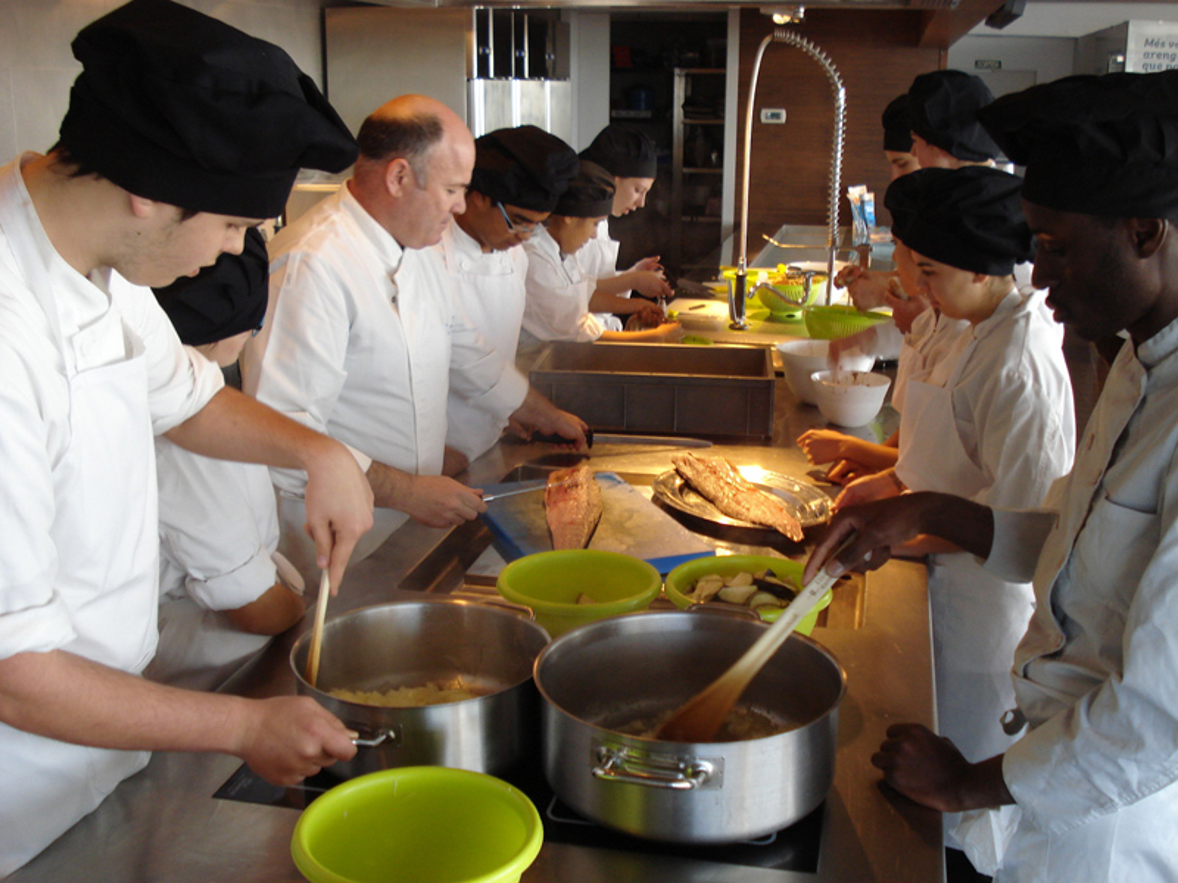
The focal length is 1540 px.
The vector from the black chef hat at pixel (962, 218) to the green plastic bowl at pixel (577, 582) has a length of 90 cm.
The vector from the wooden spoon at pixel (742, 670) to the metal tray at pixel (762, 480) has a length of 108 cm.
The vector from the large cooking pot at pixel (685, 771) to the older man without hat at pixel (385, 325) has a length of 157 cm.
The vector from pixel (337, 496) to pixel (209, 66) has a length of 63 cm.
